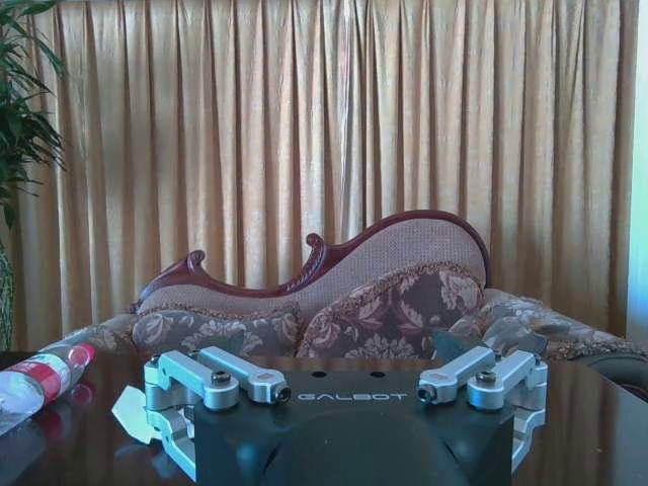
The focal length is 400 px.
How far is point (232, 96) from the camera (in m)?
2.36
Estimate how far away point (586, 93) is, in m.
2.32
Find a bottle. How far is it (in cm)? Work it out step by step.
Position in the image: (36, 380)
Edge pixels: (25, 360), (53, 401)
Size in the image = √((53 - 25)² + (401 - 360)²) = 50 px
Physical size ≈ 6.4 cm
Depth = focal length × physical size / size in the image = 400 × 6.4 / 50 = 51.2 cm
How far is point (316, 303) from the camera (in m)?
1.78
